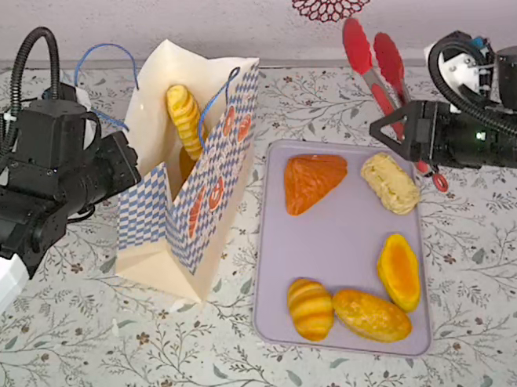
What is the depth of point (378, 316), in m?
0.841
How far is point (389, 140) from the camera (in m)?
0.663
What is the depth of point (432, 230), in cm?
99.1
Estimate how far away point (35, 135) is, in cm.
55.3
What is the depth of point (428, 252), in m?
0.966
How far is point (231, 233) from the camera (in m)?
0.989
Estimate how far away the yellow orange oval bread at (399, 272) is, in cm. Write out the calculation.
Opposite edges: (395, 234), (403, 309)
Actual span: about 12.0 cm
Span in pixels = sqrt((403 - 395)^2 + (309 - 234)^2) = 75 px
Focal length: about 580 px
Distance = focal length * actual span / span in pixels = 580 * 12.0 / 75 = 92.8 cm
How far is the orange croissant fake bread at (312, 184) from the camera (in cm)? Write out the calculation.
Opposite edges: (284, 184), (341, 184)
Actual span: about 9.8 cm
Span in pixels = 341 - 284 = 57 px
Distance = focal length * actual span / span in pixels = 580 * 9.8 / 57 = 99.7 cm
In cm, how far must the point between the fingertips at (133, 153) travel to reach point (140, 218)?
9.1
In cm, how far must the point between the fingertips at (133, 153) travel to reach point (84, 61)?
13.7
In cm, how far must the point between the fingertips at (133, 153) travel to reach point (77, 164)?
18.7
